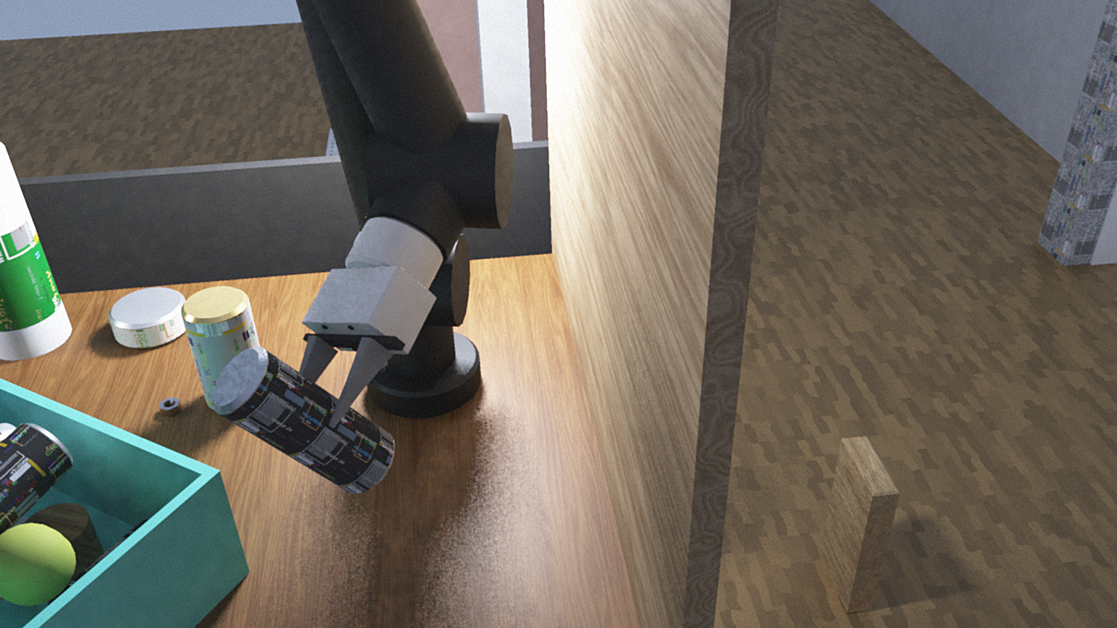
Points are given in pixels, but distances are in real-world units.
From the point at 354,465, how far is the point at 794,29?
4.59 metres

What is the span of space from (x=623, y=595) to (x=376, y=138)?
42.6 cm

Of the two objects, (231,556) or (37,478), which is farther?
(231,556)

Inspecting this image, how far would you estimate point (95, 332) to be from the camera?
1.16 meters

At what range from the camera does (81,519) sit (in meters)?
0.84

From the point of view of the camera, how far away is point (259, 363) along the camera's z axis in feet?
2.17

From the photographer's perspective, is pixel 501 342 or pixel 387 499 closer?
pixel 387 499

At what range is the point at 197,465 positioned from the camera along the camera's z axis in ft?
2.60

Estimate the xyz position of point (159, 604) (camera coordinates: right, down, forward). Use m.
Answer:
(-0.310, 0.226, 0.763)

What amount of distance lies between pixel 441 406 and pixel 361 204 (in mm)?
242

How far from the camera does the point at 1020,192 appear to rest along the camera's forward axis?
338.2 centimetres

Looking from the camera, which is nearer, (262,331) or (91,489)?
(91,489)

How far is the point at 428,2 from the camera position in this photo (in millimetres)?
2797

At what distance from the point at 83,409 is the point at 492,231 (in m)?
0.57

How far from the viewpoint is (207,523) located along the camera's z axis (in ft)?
2.59

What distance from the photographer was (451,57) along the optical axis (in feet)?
9.50

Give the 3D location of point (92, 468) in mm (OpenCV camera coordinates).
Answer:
(-416, 138, 876)
